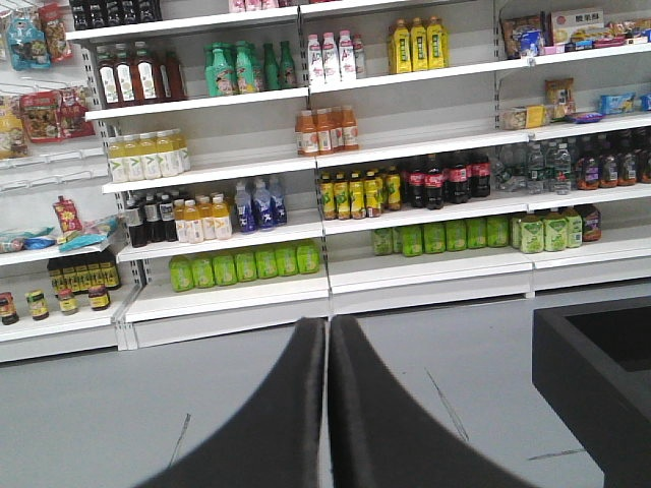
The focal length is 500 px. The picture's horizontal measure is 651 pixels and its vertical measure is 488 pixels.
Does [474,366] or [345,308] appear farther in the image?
[345,308]

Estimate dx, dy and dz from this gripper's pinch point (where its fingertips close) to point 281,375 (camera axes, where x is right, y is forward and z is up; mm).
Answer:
(-8, -32, 4)

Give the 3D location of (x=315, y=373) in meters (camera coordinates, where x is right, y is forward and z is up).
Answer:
(-0.001, 0.090, -0.026)

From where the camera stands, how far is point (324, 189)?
2.211m

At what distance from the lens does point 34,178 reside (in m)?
2.316

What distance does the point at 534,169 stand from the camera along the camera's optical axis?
7.485 ft

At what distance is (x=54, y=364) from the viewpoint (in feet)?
6.963

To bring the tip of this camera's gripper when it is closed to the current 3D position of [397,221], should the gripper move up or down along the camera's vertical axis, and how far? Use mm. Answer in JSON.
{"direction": "up", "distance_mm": 65}

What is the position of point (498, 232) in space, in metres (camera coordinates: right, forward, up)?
(0.818, 2.361, -0.014)

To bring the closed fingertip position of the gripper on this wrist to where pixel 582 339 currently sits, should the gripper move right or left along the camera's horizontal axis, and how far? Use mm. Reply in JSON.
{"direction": "right", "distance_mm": 268}

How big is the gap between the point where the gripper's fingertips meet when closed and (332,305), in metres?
2.086

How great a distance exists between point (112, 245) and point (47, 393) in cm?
73.3

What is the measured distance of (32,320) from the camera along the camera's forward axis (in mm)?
2213

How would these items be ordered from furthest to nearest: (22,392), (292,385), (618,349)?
(22,392) > (618,349) > (292,385)

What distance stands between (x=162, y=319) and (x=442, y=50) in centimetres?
163.6

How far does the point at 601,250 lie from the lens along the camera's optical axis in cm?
222.8

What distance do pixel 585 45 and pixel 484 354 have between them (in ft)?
4.372

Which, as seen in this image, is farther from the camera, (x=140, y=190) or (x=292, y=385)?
(x=140, y=190)

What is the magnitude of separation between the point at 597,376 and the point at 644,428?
0.221ft

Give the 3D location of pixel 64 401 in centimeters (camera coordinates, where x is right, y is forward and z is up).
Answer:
(-94.7, 185.7, -62.9)

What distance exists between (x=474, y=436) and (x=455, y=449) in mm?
1546

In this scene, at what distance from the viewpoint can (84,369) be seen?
205.8cm

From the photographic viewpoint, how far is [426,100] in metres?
2.325

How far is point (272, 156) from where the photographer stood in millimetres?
2368

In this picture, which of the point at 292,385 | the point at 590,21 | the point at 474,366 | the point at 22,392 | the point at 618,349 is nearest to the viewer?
the point at 292,385

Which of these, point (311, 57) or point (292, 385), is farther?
point (311, 57)

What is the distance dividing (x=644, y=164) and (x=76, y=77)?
250.8 centimetres
